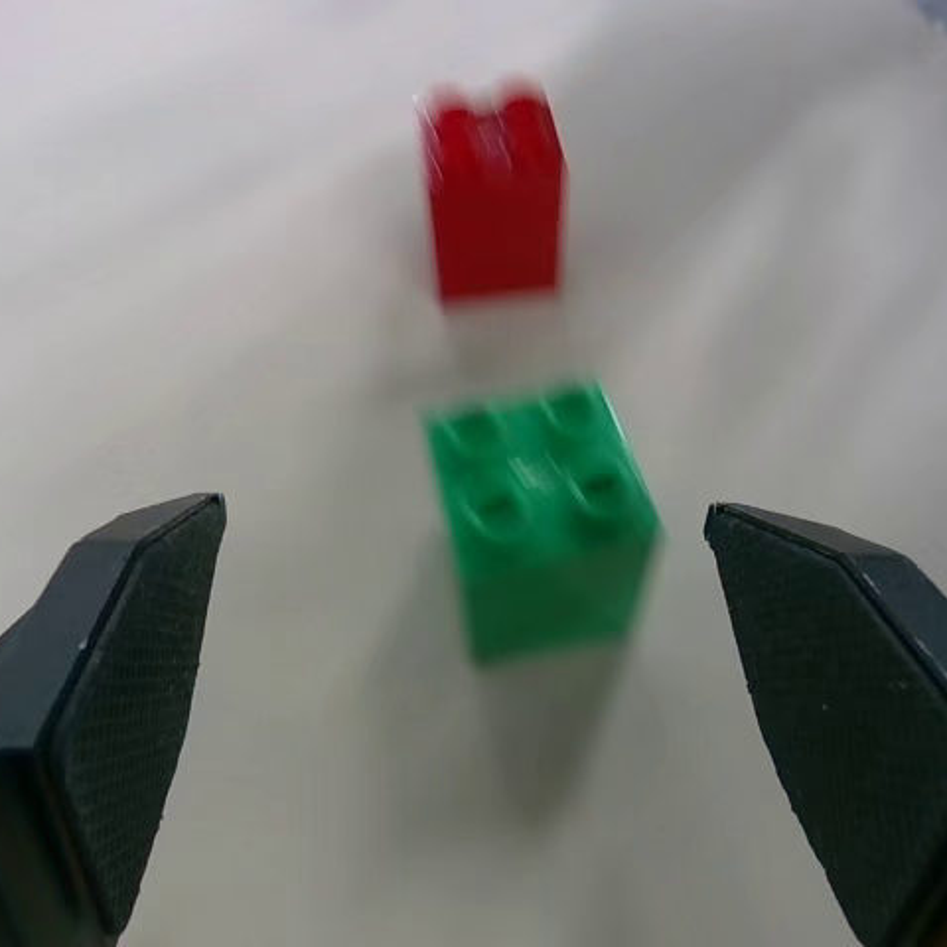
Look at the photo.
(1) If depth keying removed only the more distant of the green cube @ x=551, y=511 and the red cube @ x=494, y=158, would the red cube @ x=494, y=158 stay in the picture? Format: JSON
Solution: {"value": "no"}
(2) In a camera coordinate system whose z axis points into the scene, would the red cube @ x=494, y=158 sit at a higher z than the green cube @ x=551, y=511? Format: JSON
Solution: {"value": "yes"}
